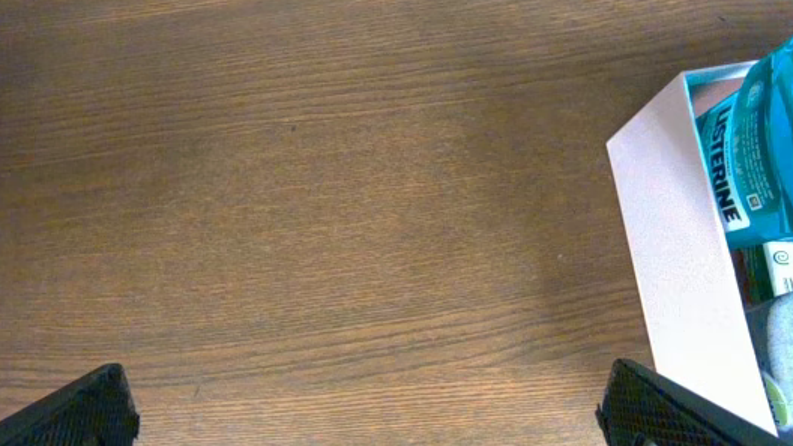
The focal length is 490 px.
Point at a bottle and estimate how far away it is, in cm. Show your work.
Position in the image: (777, 131)
Edge pixels: (774, 51), (774, 239)
Size in pixels = 239 - 51 = 188 px
Physical size ≈ 7.4 cm
Distance = focal length * physical size / size in pixels = 490 * 7.4 / 188 = 19.3 cm
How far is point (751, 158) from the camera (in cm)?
19.1
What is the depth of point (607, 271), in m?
0.295
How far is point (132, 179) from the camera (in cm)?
34.4
